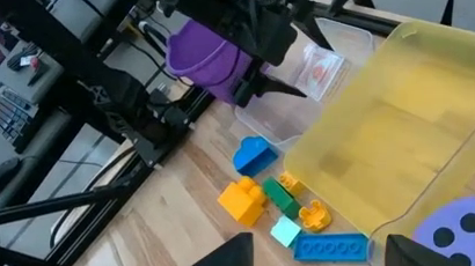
A list sorted from nearest to farthest from the camera puts the blue block at (x=255, y=155) before the purple die at (x=468, y=230). Is that order wrong or correct?
[A] correct
[B] wrong
B
If the purple die at (x=468, y=230) and the blue block at (x=255, y=155) are sorted by x with reverse=False, which ends up last, the purple die at (x=468, y=230) or the blue block at (x=255, y=155)?
[A] the blue block
[B] the purple die
B
Name the side of the blue block at (x=255, y=155) where the purple die at (x=468, y=230) is, left or right.
[A] left
[B] right
B
If a grayscale depth render shows close things white and distant things black, which would be blacker, the blue block at (x=255, y=155) or the purple die at (x=468, y=230)?
[A] the blue block
[B] the purple die
A
If this image loads line by line from the top down, which of the blue block at (x=255, y=155) or the purple die at (x=468, y=230) appears on screen first?
[A] the blue block
[B] the purple die
A
